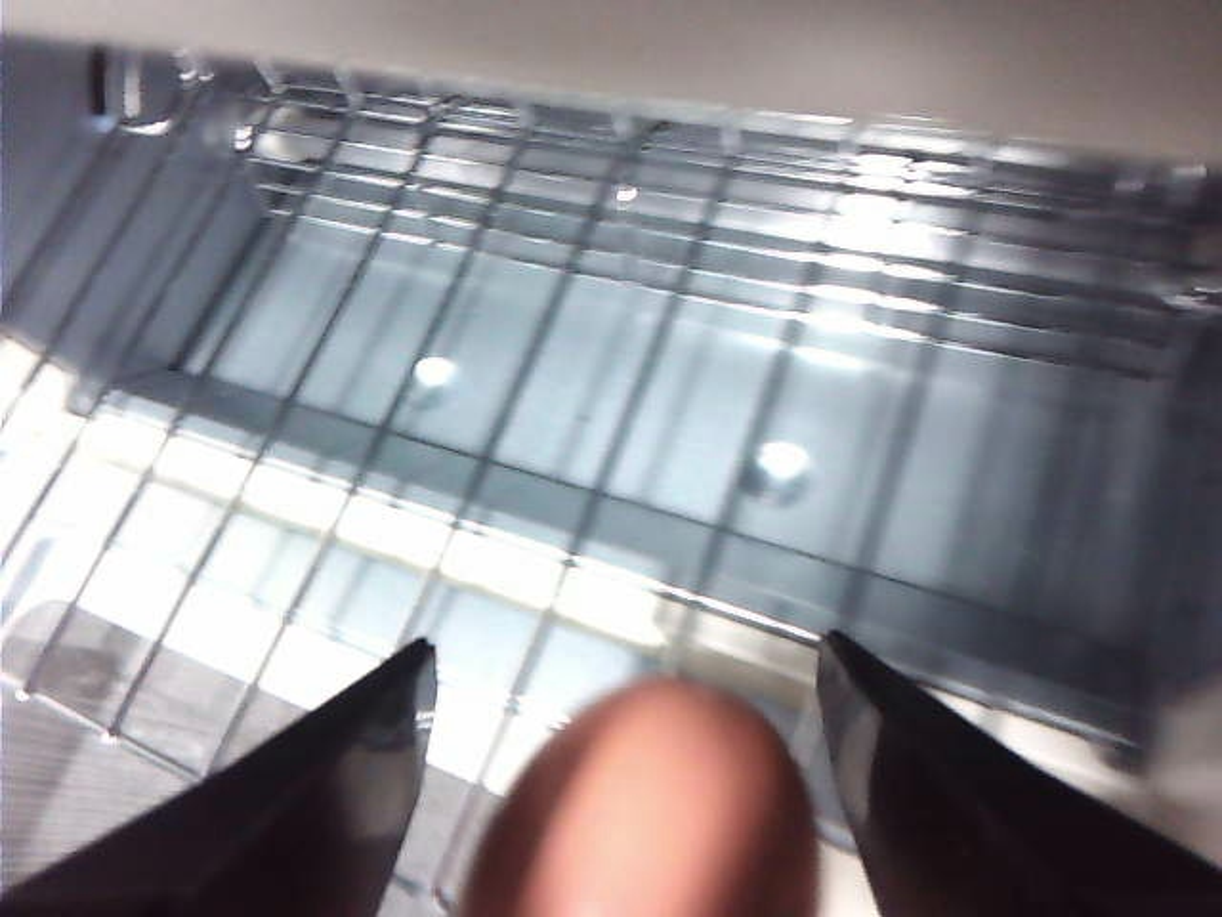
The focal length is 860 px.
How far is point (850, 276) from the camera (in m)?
0.23
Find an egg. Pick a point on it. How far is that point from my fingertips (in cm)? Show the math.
Where the fingertips would meet: pixel (632, 662), depth ≈ 12.3 cm
Egg: pixel (650, 805), depth ≈ 10.6 cm
Forward = object depth - fingertip depth = 10.6 - 12.3 = -1.7 cm
Right of the fingertips ≈ 0.2 cm
Down from the fingertips ≈ 1.3 cm
Total distance = √(forward² + right² + down²) = √((-1.7)² + 0.2² + 1.3²) = 2.1 cm
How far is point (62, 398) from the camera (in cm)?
23.8
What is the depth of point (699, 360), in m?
0.23
